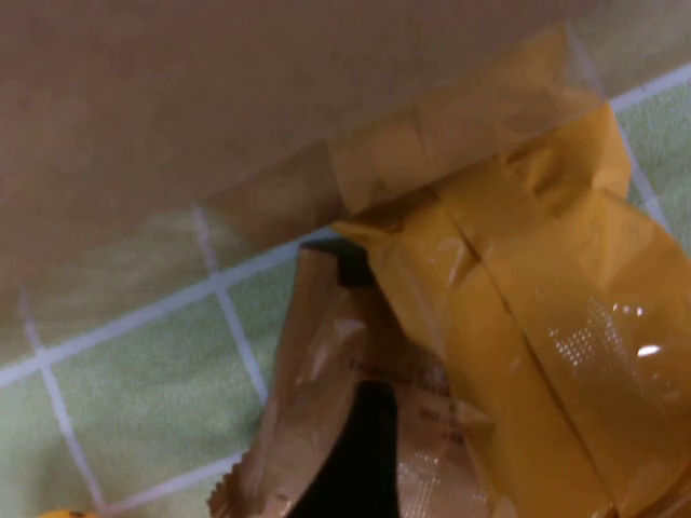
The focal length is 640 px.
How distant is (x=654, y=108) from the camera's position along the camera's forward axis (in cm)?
13.9

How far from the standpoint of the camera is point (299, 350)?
0.433 feet

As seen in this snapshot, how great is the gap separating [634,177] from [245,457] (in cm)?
10.6

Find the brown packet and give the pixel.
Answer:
[313, 431]

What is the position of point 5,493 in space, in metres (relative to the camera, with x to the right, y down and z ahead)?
(-0.084, 0.057, 0.160)

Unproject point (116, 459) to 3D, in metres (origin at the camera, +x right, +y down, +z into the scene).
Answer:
(-0.055, 0.047, 0.156)

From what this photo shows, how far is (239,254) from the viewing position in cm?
14.4

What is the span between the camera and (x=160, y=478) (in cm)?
15.4

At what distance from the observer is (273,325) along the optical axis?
0.490ft

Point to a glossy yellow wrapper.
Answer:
[539,325]

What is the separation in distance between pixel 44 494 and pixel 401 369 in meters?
0.10

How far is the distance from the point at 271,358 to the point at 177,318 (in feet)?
0.08

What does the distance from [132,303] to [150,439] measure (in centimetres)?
3.3

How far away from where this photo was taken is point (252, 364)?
151 millimetres

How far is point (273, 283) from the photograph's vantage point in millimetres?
149

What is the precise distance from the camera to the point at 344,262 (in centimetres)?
14.0
